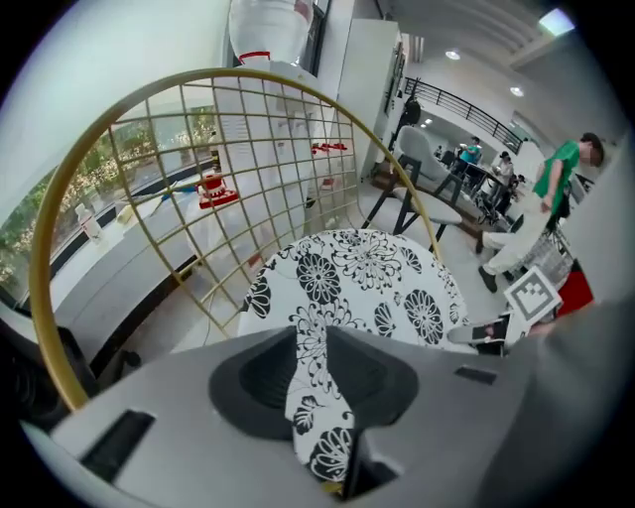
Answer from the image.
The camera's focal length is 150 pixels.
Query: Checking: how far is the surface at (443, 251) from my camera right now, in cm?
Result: 118.3
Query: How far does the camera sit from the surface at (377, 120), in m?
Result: 1.044
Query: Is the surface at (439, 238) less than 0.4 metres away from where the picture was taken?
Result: No
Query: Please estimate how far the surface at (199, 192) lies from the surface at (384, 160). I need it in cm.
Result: 283.9
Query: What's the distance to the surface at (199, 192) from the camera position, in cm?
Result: 36.4
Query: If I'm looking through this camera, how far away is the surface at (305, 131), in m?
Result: 0.467
